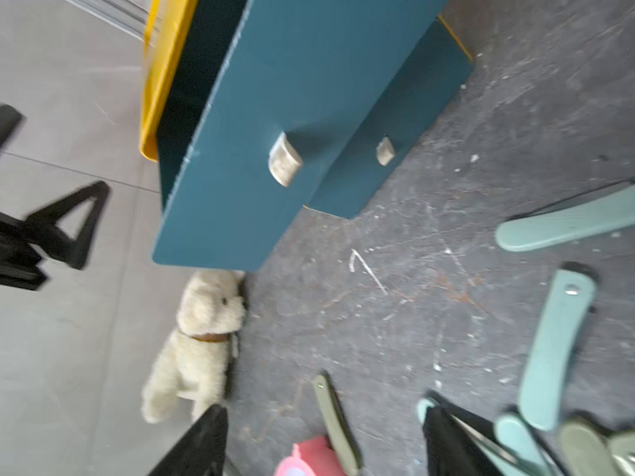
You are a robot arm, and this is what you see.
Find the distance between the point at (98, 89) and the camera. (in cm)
57.1 centimetres

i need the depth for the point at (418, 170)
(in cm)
29.6 centimetres

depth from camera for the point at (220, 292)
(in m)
0.504 metres

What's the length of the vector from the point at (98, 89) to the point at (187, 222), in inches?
22.2 inches

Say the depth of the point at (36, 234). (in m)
0.287 metres

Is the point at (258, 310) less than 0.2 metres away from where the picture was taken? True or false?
false

